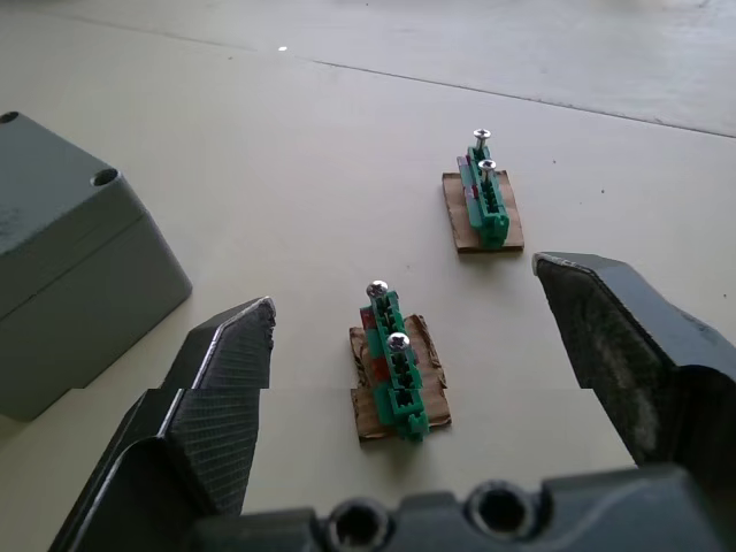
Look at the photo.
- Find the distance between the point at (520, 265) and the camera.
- Approx. 16.1 centimetres
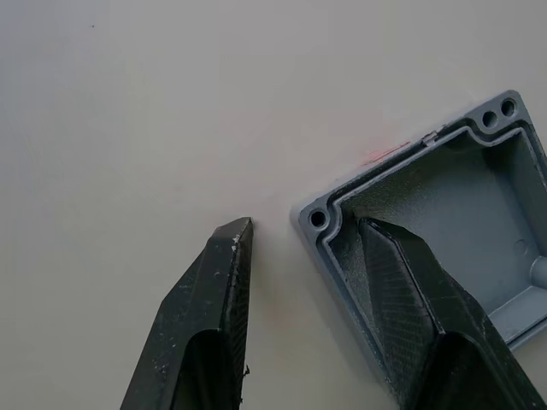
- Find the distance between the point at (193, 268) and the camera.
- Approx. 7.1 centimetres
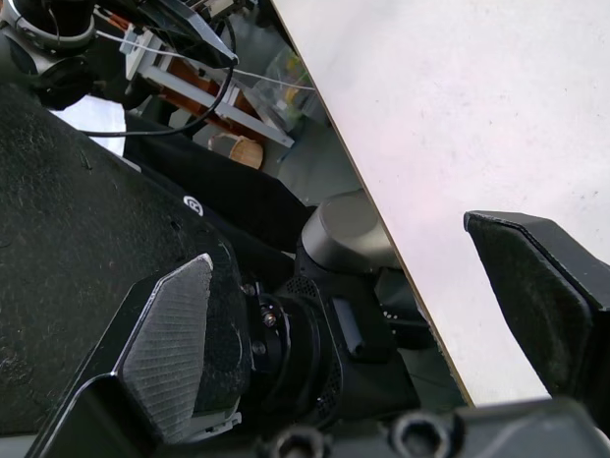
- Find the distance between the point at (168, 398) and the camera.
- Approx. 7.4 centimetres
